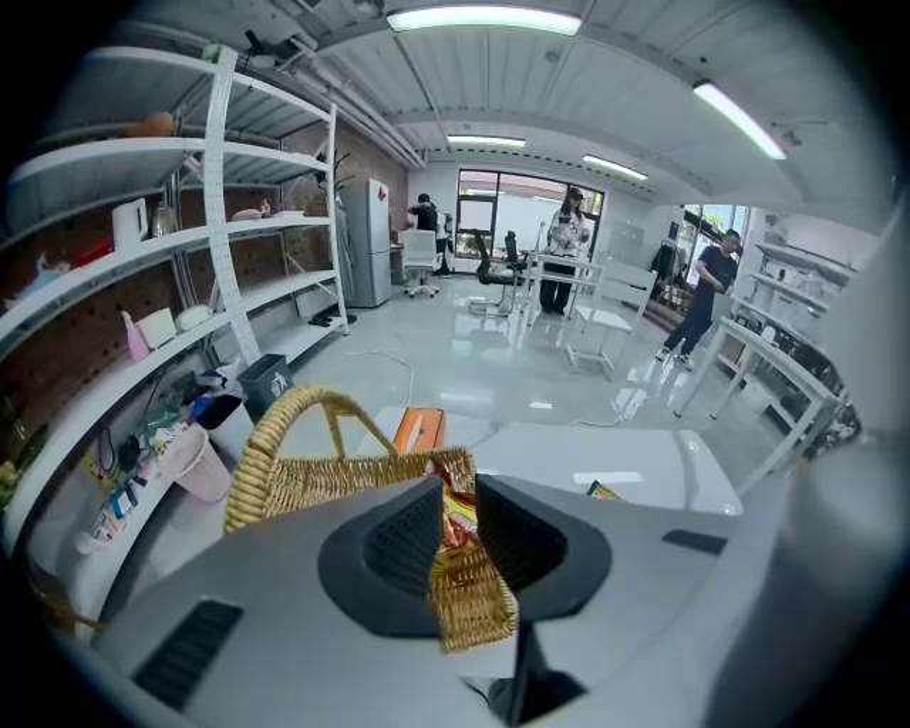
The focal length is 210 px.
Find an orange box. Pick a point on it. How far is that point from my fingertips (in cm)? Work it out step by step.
Where the fingertips would meet: pixel (474, 467), depth: about 11.0 cm
Orange box: pixel (421, 431), depth: about 39.6 cm
Ahead = object depth - fingertip depth = 39.6 - 11.0 = 28.6 cm
Right of the fingertips: about -8.1 cm
Down from the fingertips: about 6.5 cm
Total distance = sqrt(ahead^2 + right^2 + down^2) = sqrt(28.6^2 + (-8.1)^2 + 6.5^2) = 30.4 cm
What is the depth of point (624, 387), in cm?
142.3
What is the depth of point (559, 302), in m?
2.71
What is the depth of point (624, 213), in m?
3.44
